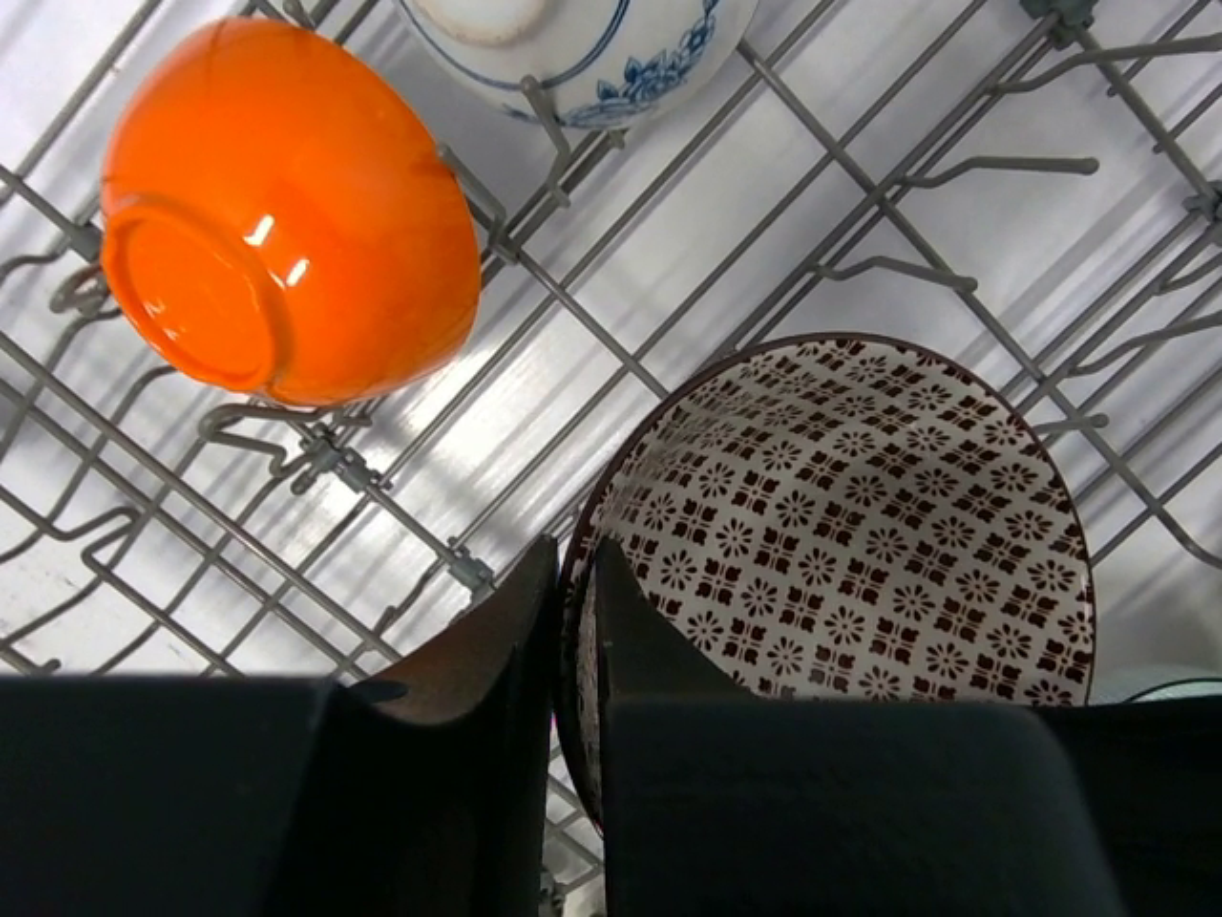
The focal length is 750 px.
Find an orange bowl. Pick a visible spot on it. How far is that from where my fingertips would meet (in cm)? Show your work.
Where the fingertips would meet: at (577, 552), depth: about 14.9 cm
Orange bowl: at (291, 253), depth: about 18.9 cm
Forward = object depth - fingertip depth = 18.9 - 14.9 = 4.0 cm
Right of the fingertips: about -7.5 cm
Down from the fingertips: about -7.1 cm
Straight-line distance = sqrt(forward^2 + right^2 + down^2) = sqrt(4.0^2 + (-7.5)^2 + (-7.1)^2) = 11.1 cm
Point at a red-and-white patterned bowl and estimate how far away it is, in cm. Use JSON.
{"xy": [837, 511], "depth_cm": 19.0}
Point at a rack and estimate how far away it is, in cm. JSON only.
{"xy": [252, 497], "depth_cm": 30.8}
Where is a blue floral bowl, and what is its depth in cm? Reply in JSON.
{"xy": [613, 62], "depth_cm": 19.3}
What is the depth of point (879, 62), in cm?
28.0
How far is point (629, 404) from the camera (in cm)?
31.4
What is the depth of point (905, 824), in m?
0.030
